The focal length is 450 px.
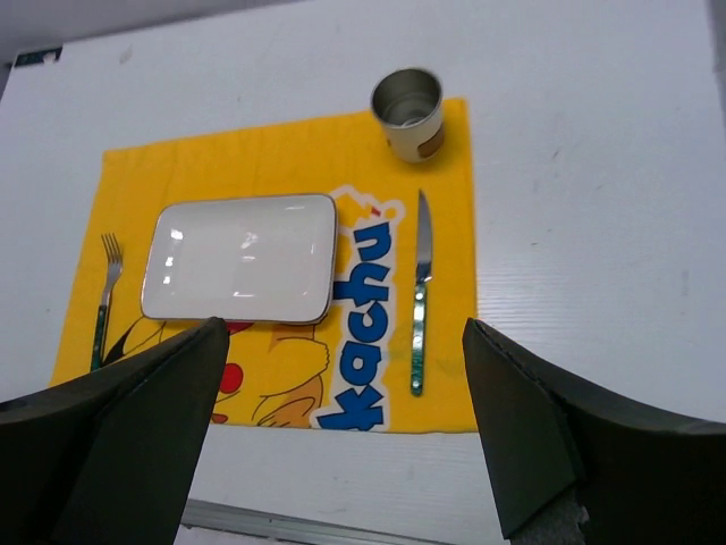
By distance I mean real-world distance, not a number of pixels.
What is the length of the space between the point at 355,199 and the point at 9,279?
1.806 feet

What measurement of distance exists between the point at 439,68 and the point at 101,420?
58.8cm

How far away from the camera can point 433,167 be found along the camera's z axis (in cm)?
52.7

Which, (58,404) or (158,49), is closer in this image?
(58,404)

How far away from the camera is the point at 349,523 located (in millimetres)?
443

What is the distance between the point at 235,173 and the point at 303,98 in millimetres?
140

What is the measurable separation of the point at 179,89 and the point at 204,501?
1.919 ft

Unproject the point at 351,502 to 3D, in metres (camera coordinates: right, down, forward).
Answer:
(-0.012, 0.226, 0.448)

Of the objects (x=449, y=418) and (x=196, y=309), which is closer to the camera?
(x=449, y=418)

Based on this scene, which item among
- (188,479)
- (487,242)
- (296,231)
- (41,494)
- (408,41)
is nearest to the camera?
(41,494)

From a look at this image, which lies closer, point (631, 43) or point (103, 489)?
point (103, 489)

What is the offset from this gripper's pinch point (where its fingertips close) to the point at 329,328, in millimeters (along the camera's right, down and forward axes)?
(-32, 39, 355)

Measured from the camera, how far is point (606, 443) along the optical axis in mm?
64

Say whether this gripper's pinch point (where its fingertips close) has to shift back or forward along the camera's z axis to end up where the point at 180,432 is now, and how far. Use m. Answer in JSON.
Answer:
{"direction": "back", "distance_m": 0.038}

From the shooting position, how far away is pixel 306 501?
0.460m

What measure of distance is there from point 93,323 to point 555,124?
63.9 cm

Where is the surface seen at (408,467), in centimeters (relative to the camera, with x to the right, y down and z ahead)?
(4.6, 18.8, 44.3)

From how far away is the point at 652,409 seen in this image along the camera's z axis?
78 mm

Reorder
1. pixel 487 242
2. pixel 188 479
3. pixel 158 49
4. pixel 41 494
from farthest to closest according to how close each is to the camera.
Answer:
pixel 158 49 > pixel 487 242 > pixel 188 479 > pixel 41 494

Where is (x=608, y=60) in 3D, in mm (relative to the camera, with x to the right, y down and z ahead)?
(284, -253, 508)

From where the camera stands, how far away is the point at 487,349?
4.86 inches

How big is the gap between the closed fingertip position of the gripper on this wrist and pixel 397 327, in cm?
34.0

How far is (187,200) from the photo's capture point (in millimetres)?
613

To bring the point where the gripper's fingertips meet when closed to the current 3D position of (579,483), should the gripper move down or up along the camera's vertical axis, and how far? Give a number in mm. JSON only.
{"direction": "down", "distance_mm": 17}

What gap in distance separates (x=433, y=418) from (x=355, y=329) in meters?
0.125

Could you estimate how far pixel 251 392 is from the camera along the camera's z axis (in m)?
0.509

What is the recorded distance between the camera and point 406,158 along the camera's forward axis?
0.526 metres
